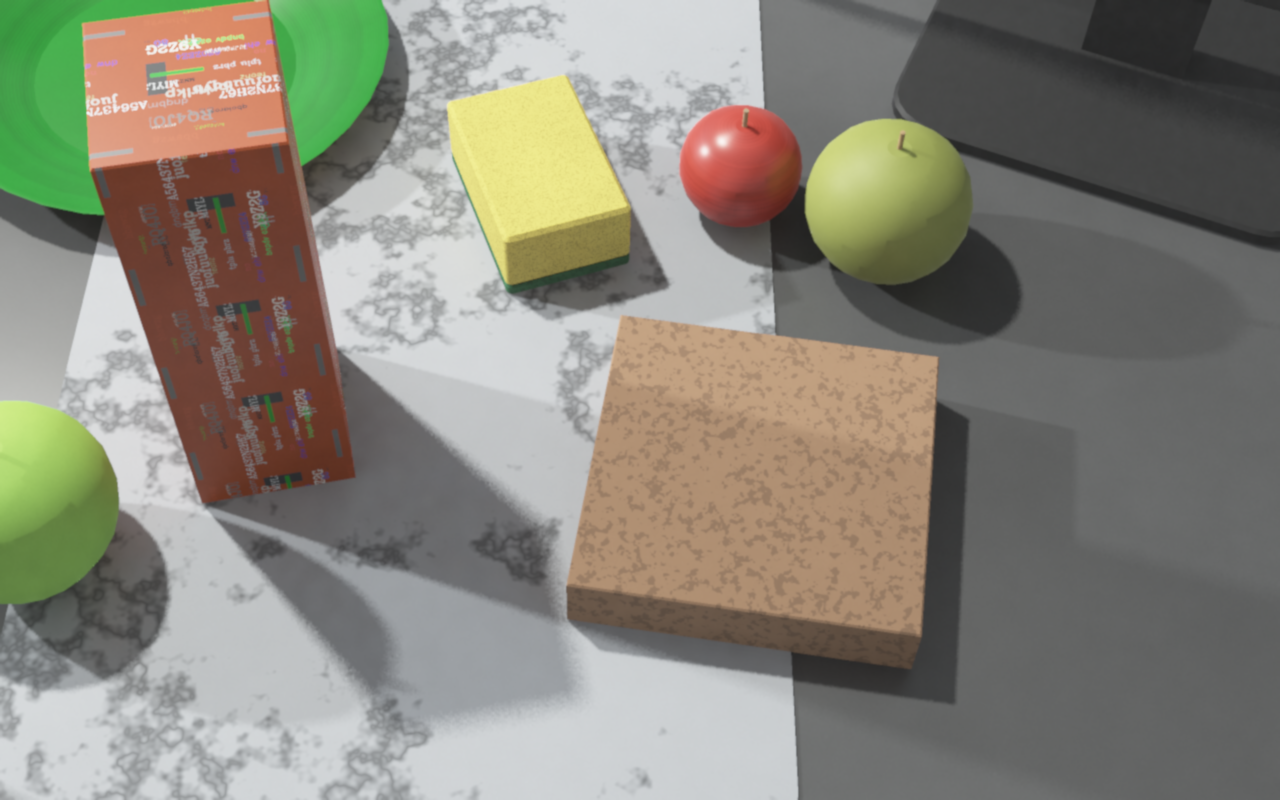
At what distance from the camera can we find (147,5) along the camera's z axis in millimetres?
945

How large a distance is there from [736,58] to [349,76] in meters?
0.205

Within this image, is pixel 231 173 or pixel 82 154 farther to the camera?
pixel 82 154

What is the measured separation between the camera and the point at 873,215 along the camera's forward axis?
2.611ft

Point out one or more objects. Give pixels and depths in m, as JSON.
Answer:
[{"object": "box", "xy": [218, 243], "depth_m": 0.636}]

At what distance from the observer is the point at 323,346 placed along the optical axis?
27.42 inches

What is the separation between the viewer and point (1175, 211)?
2.863 ft

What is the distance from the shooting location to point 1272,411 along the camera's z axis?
81.0 centimetres

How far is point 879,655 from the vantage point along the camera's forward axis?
72.1cm

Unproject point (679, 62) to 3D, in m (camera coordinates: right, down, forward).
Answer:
(0.021, -0.180, 0.934)

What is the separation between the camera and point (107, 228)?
2.813 feet

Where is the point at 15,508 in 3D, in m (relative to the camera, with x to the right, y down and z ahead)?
(-0.243, 0.042, 0.681)

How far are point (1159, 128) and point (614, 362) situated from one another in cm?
32.9

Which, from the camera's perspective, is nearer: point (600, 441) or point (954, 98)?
point (600, 441)

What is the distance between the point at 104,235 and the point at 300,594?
9.09 inches

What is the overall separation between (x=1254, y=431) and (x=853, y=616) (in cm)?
23.0

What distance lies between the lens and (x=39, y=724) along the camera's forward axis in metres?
0.704

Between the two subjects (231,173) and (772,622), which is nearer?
(231,173)
